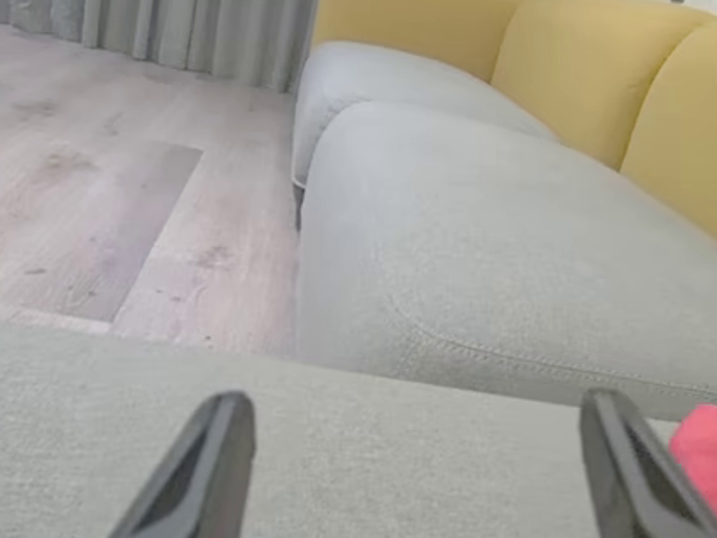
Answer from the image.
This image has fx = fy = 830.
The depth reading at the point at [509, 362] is 24.7 inches.
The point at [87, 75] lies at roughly 116.7 inches from the camera.
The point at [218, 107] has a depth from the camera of 116.4 inches.
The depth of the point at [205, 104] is 116.3 inches.
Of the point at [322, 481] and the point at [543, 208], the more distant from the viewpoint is the point at [543, 208].
